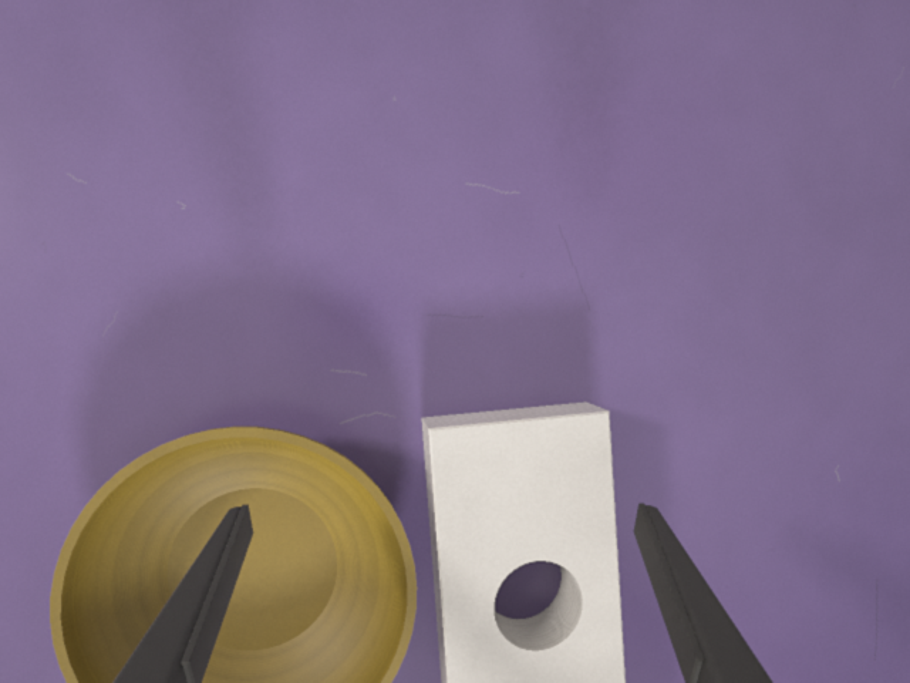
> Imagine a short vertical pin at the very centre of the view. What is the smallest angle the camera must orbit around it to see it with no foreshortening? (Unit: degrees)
81
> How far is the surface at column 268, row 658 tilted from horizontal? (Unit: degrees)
30
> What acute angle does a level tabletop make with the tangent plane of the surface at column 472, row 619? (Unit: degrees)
0
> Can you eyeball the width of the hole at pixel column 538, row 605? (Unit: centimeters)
2
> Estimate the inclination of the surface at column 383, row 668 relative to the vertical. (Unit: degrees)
15
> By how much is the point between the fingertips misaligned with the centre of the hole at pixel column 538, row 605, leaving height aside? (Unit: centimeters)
4
